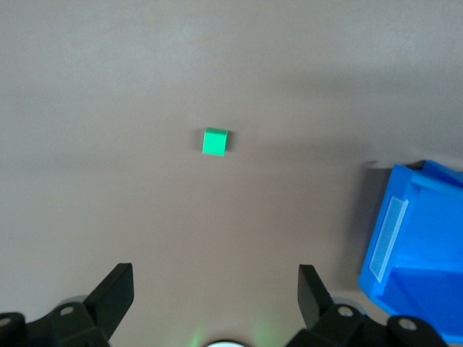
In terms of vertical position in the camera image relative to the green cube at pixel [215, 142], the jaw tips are further down.
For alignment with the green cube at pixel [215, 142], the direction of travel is left.
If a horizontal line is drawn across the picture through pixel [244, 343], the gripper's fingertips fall above it.
